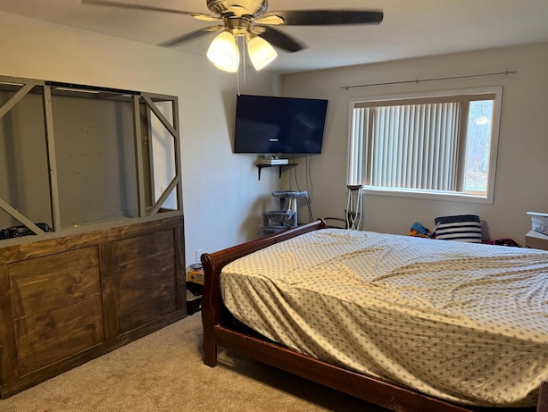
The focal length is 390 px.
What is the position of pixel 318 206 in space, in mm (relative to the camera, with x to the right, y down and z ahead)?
(553, 0, 4889)

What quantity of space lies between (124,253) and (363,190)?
2.78 m

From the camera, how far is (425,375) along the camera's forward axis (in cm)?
179

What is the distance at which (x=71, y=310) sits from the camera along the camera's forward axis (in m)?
2.53

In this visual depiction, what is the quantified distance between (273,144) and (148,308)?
227cm

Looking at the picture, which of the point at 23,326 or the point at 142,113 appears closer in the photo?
the point at 23,326

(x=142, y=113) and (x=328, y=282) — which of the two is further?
(x=142, y=113)

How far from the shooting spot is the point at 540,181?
3.56 m

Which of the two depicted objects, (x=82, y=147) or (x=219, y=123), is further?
(x=219, y=123)

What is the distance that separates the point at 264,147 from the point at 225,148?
1.52 feet

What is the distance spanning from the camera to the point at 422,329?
1.78 metres

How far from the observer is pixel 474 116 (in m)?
3.87

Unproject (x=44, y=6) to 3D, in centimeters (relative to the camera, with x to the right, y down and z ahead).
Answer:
(-141, -122, 238)

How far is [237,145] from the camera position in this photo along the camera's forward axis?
4.27 meters

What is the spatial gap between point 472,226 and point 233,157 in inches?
99.4

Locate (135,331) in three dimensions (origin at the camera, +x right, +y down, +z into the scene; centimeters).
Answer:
(-104, 93, 291)

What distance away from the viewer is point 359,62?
4101 millimetres

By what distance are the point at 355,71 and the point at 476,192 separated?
182 cm

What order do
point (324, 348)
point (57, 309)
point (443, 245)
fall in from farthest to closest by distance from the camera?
point (443, 245) → point (57, 309) → point (324, 348)

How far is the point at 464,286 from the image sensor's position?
2.10 metres

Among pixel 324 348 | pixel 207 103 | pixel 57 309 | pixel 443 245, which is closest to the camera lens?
pixel 324 348

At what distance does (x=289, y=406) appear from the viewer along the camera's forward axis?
219 centimetres

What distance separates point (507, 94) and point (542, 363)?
287 centimetres
